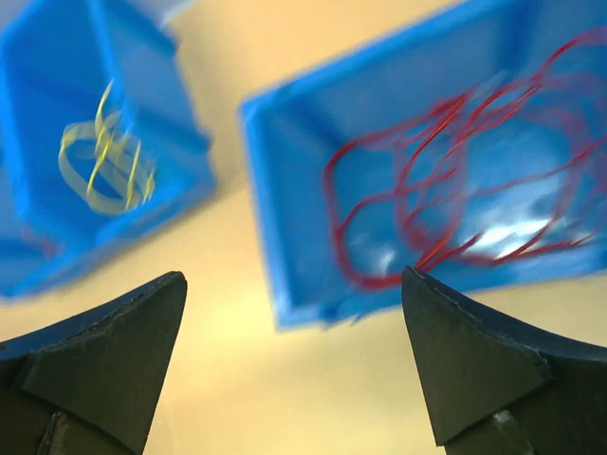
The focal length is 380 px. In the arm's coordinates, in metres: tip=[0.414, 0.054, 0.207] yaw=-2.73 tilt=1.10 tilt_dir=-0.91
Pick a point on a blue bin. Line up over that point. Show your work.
Blue bin: at (484, 43)
Where the gripper would land: (394, 284)
Gap right in the image ≈ 0.081 m
Gap up in the image ≈ 0.149 m
Image right, in the arm's axes = (cos(yaw), sin(yaw)) = (cos(-2.73), sin(-2.73)) = (-0.916, -0.400)
Image up, in the arm's axes = (-sin(yaw), cos(yaw)) = (0.400, -0.916)
Move = gap right × image right + gap up × image up = 0.081 × (-0.916, -0.400) + 0.149 × (0.400, -0.916) = (-0.015, -0.169) m
Goal = tip + move = (0.414, 0.054) + (-0.015, -0.169) = (0.399, -0.115) m
Length of the move = √((-0.015)² + (-0.169)²) = 0.170 m
Already lined up (within 0.02 m)? 0.170 ≥ 0.02, so no
